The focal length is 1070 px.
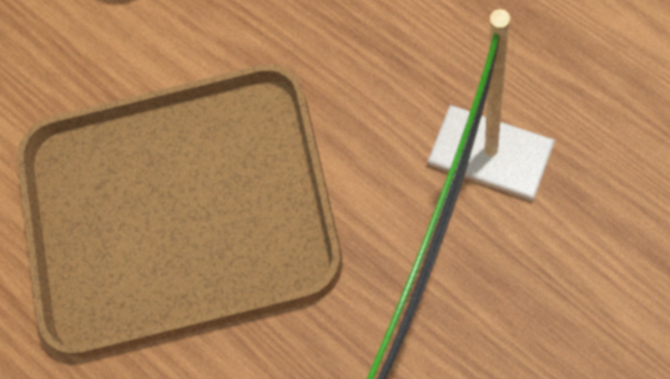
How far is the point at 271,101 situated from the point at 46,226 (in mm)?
251

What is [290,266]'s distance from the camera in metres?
1.020

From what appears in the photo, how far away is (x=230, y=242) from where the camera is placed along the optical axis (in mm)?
1034

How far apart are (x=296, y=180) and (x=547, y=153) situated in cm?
24.4

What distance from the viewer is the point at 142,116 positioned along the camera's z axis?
1.084 meters

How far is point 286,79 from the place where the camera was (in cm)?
105.8

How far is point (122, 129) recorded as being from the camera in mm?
1083

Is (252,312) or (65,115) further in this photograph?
(65,115)

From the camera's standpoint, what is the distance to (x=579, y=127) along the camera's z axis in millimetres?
1030

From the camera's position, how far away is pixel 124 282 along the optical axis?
3.394 ft

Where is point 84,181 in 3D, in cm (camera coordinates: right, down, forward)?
(-24.9, -0.8, 107.0)

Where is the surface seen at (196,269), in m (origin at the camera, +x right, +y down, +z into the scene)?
(-0.132, 0.077, 1.030)

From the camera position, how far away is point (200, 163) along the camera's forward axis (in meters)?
1.062

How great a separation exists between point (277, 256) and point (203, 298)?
8.0 cm

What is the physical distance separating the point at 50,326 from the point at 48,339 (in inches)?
0.85

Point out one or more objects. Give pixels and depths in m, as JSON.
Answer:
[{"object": "tray", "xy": [176, 212], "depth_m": 1.049}]

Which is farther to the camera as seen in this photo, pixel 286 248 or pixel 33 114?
pixel 33 114
